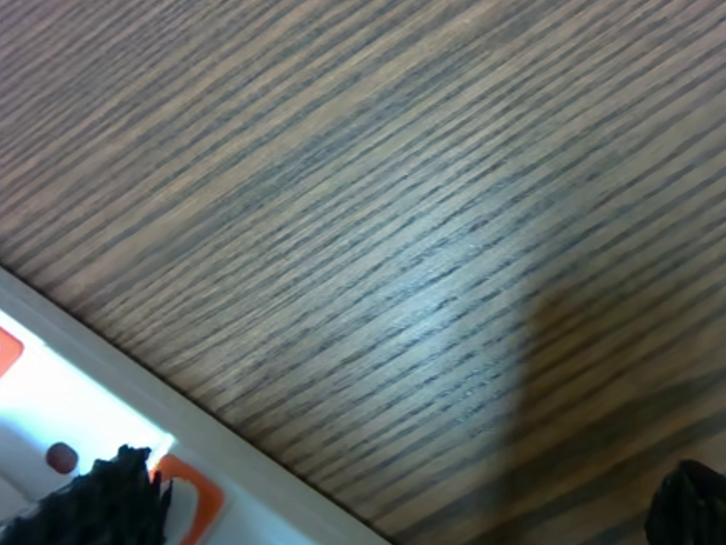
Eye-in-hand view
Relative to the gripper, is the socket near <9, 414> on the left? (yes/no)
Yes.
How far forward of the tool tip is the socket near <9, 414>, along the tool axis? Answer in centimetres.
1.5 centimetres.
